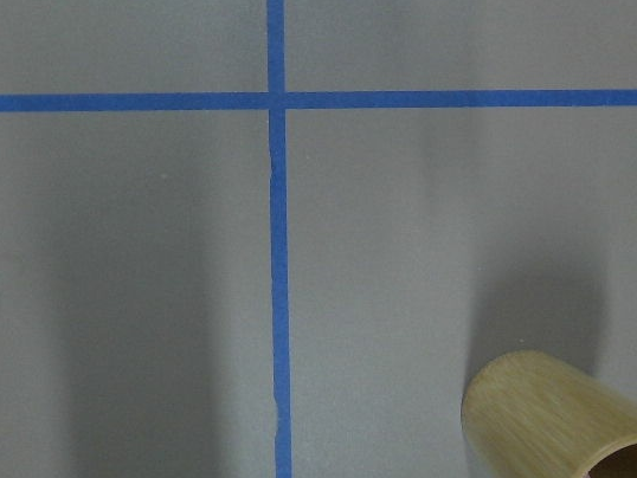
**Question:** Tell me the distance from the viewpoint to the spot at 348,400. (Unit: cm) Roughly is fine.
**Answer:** 34 centimetres.

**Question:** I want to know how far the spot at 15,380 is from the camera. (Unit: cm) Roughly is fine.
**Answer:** 33 centimetres.

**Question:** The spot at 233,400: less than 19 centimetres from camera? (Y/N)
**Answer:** N.

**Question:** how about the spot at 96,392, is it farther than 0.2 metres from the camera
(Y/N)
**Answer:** Y.

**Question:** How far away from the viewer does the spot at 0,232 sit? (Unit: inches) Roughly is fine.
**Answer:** 13 inches.

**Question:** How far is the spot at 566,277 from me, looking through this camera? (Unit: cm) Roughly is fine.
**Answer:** 33 centimetres.

